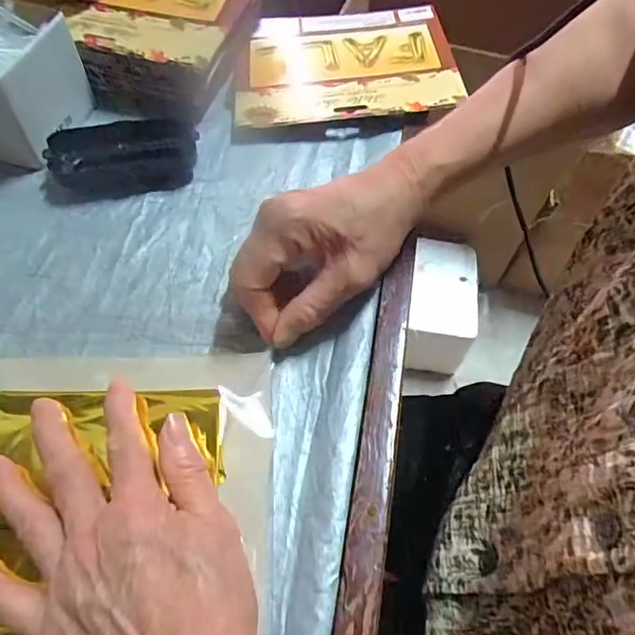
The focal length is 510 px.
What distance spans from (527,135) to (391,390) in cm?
18.5

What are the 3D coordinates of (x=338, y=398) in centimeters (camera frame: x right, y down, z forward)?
(1.2, 4.9, 30.5)

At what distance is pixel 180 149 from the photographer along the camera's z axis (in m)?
0.413

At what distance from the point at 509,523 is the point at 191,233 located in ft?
0.920

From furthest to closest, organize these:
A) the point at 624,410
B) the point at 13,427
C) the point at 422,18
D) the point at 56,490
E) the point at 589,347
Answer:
the point at 422,18 > the point at 13,427 > the point at 56,490 > the point at 589,347 > the point at 624,410

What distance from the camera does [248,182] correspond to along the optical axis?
16.03 inches

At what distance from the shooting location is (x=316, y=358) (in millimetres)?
325

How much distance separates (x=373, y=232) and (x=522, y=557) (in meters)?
0.186

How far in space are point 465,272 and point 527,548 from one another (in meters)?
0.874

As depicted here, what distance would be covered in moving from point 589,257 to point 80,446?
314 mm

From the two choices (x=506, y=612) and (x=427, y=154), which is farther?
(x=427, y=154)

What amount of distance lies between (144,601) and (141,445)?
82mm

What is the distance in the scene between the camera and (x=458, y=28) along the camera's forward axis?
1295 millimetres

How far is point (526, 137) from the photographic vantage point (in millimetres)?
326

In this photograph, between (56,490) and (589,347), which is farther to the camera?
(56,490)

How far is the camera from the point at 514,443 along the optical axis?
27.3 centimetres

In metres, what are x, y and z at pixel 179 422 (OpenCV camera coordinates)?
(-0.077, 0.058, 0.283)

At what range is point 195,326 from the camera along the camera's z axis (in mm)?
339

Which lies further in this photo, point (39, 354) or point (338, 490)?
point (39, 354)

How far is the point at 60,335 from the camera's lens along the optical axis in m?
0.332

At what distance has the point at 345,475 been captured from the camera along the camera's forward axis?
0.920 ft

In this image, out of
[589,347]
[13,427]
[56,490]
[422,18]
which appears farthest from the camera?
[422,18]

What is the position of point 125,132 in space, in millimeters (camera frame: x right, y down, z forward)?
(-154, -148, 407)
